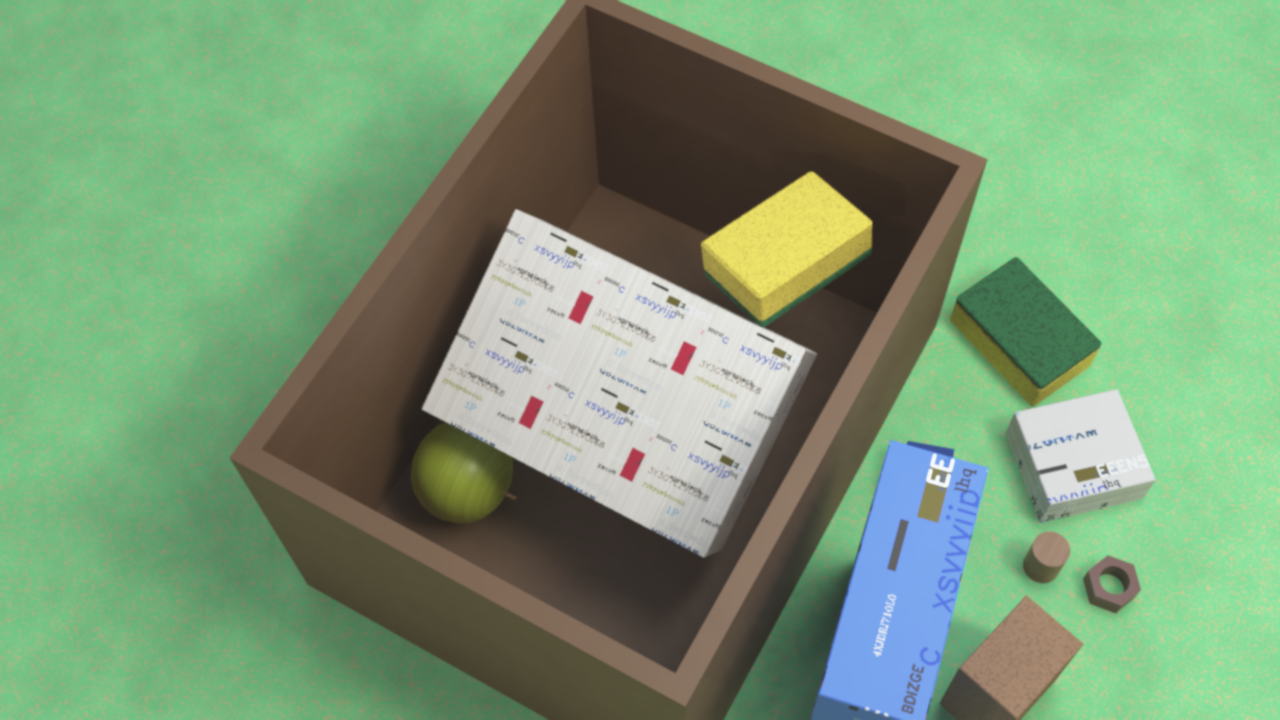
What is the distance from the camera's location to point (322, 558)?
1.010 meters

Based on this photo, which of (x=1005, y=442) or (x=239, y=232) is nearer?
(x=1005, y=442)

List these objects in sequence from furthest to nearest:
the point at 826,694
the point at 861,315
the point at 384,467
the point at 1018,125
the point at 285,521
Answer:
the point at 1018,125 > the point at 861,315 > the point at 384,467 > the point at 285,521 > the point at 826,694

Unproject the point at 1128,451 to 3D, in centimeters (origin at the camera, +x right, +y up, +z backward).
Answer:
(34.2, -6.4, -110.5)

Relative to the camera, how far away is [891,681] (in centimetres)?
85.9

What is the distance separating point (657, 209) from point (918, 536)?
0.430m

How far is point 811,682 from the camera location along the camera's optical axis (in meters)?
1.070

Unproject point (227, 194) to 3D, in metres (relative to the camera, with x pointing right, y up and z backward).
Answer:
(-0.329, 0.132, -1.261)

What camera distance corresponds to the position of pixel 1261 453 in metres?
1.141

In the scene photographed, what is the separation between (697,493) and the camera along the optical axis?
1.003 metres

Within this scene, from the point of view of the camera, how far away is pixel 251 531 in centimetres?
112.8

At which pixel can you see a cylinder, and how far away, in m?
(1046, 557), 1.072 m

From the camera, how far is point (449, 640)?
1016 mm

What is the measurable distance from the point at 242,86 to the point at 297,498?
0.521 meters

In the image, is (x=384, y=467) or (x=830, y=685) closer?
(x=830, y=685)

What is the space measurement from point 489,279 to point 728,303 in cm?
23.2

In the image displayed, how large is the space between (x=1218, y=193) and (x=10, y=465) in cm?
94.3

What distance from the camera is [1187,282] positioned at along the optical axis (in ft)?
3.961
